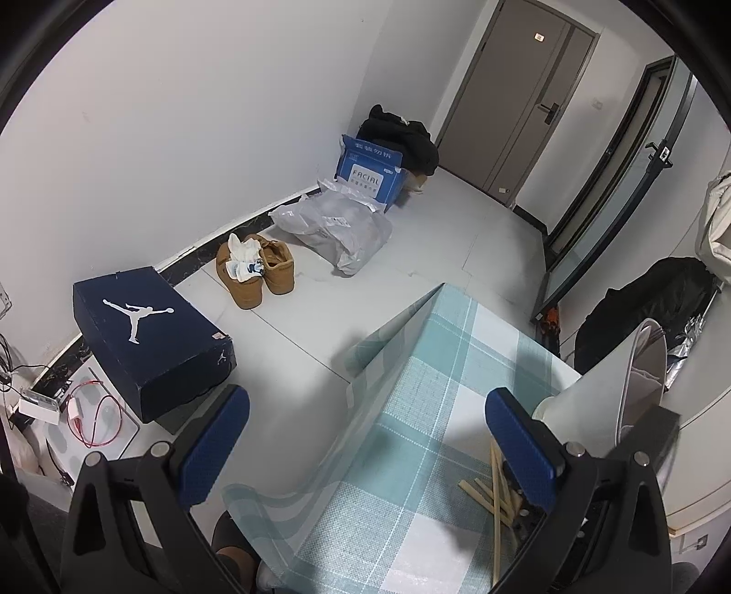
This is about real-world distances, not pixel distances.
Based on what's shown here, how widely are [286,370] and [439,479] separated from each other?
0.522m

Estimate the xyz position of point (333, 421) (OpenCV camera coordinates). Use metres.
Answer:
(-0.071, 0.250, 0.616)

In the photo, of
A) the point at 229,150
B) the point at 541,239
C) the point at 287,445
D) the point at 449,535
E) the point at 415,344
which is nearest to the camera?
the point at 449,535

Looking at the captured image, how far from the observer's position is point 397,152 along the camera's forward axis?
980mm

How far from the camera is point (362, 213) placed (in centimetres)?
98.4

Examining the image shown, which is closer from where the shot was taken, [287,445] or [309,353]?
[287,445]

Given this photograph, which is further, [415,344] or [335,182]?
[335,182]

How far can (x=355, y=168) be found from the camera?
1133 mm

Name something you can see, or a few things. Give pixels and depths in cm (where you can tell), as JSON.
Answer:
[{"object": "grey plastic bag", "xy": [338, 229], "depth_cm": 83.4}, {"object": "blue carton", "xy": [370, 172], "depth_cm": 111.9}, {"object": "dark blue shoe box", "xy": [151, 338], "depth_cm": 40.1}, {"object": "holder", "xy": [608, 379]}, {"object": "chopsticks", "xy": [496, 498], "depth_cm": 15.4}]

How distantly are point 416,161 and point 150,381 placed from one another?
1169mm

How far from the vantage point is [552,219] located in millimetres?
1936

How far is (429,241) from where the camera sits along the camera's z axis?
1242mm

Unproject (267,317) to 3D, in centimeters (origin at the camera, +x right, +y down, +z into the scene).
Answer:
(-26.2, 1.5, 73.1)

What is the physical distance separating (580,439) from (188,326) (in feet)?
2.060

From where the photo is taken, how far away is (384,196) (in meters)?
1.191

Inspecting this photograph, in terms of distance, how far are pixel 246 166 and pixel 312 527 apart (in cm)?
85.5

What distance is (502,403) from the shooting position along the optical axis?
0.296ft

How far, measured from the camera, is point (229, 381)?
588 mm
